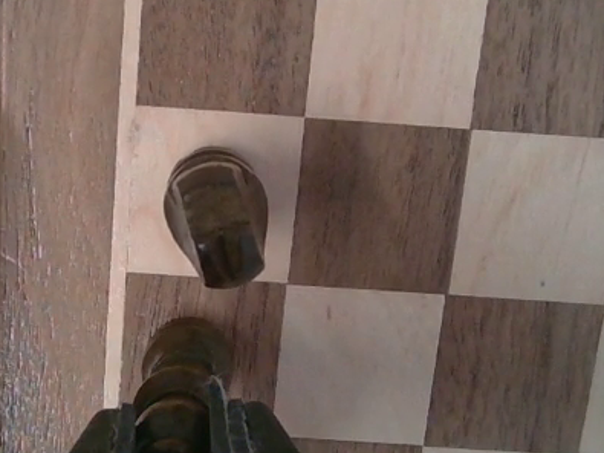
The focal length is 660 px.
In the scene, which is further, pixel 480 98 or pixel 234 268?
pixel 480 98

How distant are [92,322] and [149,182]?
0.03 metres

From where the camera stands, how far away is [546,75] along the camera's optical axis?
0.12 metres

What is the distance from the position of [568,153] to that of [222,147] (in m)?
0.06

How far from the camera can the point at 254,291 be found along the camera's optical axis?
123 mm

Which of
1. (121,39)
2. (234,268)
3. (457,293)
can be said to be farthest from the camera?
(457,293)

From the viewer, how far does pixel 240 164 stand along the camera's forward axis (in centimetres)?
11.7

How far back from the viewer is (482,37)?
0.12 m

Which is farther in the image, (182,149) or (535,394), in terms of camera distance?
(535,394)

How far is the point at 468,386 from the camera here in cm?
13.4

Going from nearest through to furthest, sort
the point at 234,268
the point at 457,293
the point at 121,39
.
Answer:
the point at 234,268 → the point at 121,39 → the point at 457,293

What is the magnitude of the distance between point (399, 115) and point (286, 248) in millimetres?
31

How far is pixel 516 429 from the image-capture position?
0.14m

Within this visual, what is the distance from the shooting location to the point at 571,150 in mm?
128

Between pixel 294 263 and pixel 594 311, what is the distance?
0.06m

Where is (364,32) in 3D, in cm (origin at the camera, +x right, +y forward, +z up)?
(1.0, 11.7, 3.4)

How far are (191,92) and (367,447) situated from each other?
0.08 meters

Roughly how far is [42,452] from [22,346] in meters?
0.02

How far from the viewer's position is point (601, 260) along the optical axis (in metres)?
0.13

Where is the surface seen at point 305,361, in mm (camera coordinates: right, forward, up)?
(0, 128, -26)

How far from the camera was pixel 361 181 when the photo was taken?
12.3 centimetres

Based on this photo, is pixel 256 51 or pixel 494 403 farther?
pixel 494 403

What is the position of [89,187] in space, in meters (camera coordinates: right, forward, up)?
(-0.038, 0.114, 0.007)
